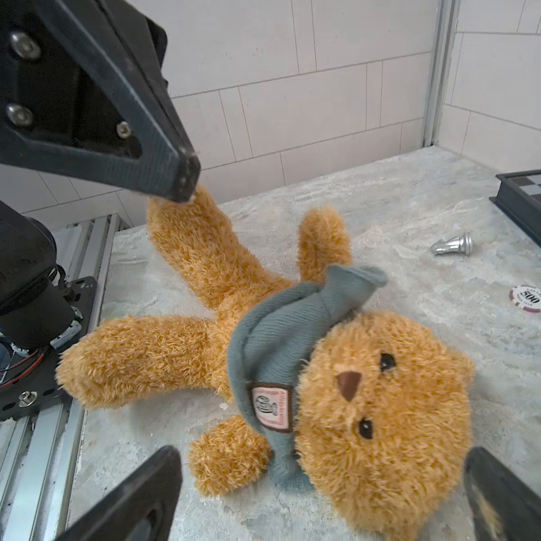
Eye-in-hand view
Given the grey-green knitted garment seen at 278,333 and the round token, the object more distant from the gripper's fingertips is the round token.
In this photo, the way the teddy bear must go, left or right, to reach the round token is right.
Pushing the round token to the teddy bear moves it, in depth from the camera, closer
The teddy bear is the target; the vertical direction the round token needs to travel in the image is down.
